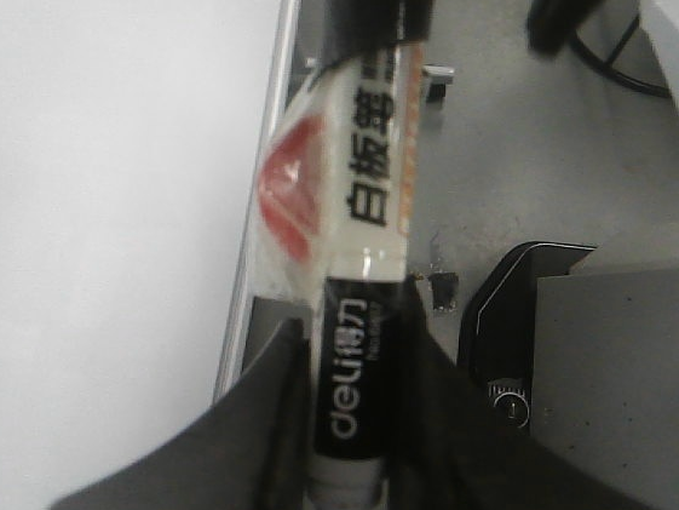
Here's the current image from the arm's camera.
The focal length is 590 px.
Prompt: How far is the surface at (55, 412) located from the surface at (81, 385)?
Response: It's about 0.7 inches.

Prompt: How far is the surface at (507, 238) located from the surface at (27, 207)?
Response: It's about 37.0 inches.

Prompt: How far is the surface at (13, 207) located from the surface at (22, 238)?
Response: It's about 0.6 inches.

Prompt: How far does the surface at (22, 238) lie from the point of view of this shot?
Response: That's 11.5 inches.

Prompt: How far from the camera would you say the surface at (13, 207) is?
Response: Roughly 11.4 inches.

